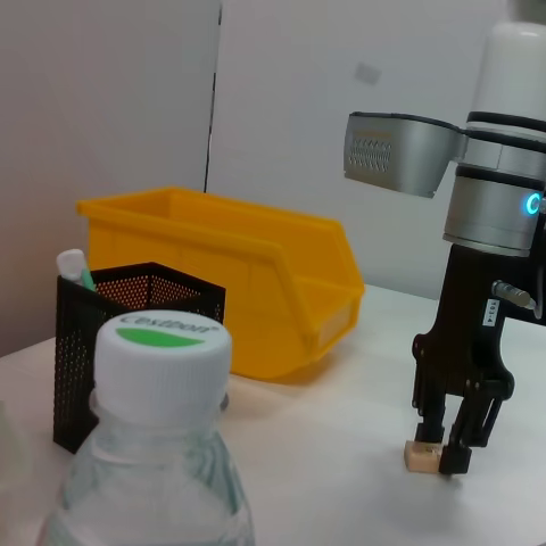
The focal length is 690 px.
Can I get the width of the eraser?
0.024 m
